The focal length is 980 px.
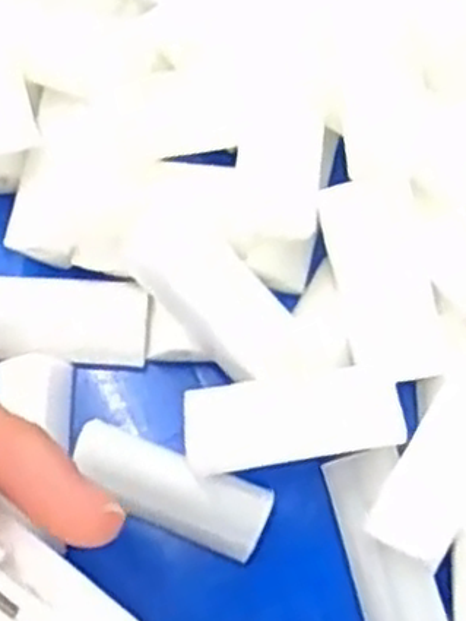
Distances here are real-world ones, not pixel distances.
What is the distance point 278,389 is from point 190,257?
0.037m

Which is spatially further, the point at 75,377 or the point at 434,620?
the point at 75,377

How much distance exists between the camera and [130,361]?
234 millimetres

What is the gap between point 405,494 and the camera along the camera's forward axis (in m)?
0.210

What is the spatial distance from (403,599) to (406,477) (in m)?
0.028

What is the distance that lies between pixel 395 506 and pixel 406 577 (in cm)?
1.7

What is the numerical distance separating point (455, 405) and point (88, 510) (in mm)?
96

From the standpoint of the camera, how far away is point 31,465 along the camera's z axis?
0.151 meters

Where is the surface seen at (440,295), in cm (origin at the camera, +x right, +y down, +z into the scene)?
(4.5, -0.3, 21.5)

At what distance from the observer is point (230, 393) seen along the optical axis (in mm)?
206

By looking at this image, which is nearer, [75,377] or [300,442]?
[300,442]

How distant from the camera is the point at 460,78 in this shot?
210 mm

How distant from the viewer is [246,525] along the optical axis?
8.55 inches

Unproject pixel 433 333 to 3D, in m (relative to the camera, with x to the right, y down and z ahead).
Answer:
(0.044, 0.005, 0.216)

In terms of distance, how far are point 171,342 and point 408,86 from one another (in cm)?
7.8

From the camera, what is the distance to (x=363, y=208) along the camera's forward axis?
0.705ft

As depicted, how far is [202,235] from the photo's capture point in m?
0.220

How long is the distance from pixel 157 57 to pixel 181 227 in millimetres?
42

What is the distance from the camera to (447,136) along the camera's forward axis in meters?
0.213

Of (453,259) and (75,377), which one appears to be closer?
(453,259)

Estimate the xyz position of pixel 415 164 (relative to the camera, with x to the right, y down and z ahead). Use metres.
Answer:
(0.039, -0.032, 0.213)
